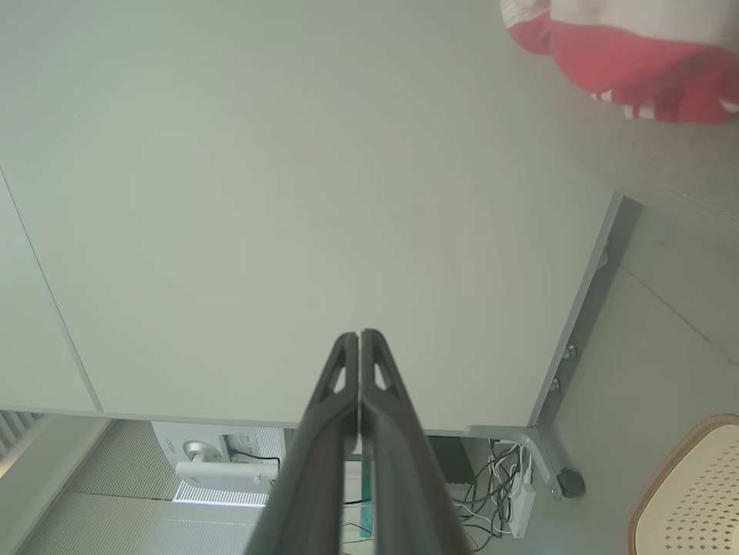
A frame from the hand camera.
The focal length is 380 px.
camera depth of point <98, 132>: 0.650 metres
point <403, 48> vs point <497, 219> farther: Point <497, 219>
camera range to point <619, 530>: 0.720 metres
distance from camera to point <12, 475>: 1.527 metres
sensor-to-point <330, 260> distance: 0.772 metres
